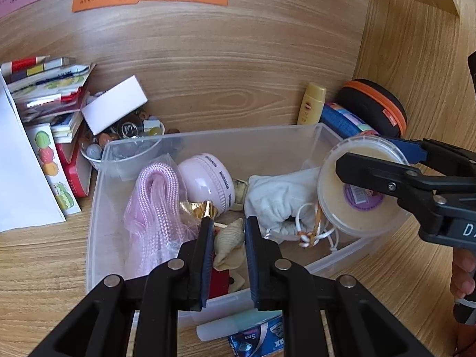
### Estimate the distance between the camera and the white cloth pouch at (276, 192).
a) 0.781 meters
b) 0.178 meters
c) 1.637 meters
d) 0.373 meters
b

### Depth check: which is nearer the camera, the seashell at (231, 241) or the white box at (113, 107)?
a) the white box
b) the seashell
b

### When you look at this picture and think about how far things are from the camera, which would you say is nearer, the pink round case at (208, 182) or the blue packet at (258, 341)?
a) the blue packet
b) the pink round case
a

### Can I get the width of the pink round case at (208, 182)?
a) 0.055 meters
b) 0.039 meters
b

